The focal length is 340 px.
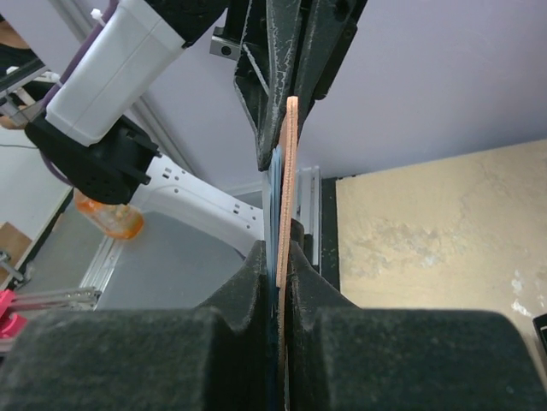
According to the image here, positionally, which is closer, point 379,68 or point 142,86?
point 142,86

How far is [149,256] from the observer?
2.584 feet

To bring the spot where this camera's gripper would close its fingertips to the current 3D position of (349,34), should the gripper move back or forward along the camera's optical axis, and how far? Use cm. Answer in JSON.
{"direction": "forward", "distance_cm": 3.5}

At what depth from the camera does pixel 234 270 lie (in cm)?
67.0

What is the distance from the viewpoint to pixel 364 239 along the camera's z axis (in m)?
0.623

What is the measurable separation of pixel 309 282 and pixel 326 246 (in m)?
0.559

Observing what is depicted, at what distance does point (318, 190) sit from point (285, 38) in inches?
23.60

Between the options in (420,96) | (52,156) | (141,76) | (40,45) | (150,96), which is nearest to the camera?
(141,76)

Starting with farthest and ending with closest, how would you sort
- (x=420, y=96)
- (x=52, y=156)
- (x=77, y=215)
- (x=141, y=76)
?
1. (x=77, y=215)
2. (x=420, y=96)
3. (x=52, y=156)
4. (x=141, y=76)

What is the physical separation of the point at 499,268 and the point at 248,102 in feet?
1.619

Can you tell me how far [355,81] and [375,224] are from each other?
0.878ft

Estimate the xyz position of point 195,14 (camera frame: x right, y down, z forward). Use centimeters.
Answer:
(-6.3, -14.7, 24.9)

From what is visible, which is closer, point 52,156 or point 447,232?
point 52,156

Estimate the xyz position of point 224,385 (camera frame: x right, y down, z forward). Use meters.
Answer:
(-0.007, 0.024, 0.045)

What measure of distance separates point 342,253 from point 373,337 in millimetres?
600

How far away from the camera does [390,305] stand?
52.5cm

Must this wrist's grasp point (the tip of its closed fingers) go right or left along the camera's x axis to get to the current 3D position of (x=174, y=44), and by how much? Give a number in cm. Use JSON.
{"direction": "left", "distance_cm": 8.5}

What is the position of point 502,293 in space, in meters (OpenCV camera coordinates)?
(0.322, 0.120, 0.478)

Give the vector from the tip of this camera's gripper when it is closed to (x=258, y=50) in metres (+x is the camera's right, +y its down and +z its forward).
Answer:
(-0.010, -0.104, 0.035)

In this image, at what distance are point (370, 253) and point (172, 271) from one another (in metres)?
0.422

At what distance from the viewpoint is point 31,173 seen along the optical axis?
2.622 metres

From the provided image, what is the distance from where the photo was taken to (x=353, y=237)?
63.4cm

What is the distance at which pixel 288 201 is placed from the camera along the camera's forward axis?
10.4cm

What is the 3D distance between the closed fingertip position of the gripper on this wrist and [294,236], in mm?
369

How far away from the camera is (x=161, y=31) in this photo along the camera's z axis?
0.265 metres

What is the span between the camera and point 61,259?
2378mm
